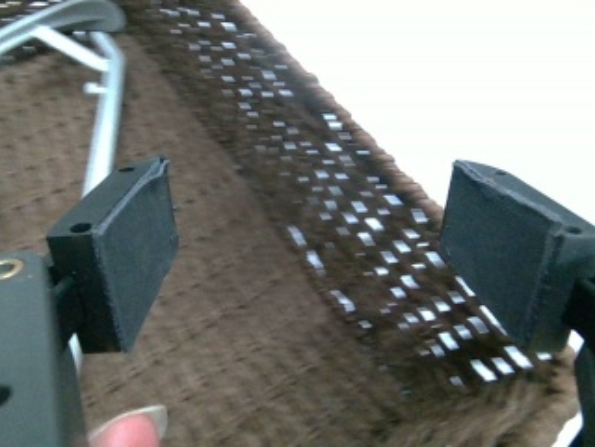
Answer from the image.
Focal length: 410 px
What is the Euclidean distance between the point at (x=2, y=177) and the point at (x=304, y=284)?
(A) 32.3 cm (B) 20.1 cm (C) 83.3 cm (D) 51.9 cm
B
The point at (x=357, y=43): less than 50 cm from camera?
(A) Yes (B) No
A
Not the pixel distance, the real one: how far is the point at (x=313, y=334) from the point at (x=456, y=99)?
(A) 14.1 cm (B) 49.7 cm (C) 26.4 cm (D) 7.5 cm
C
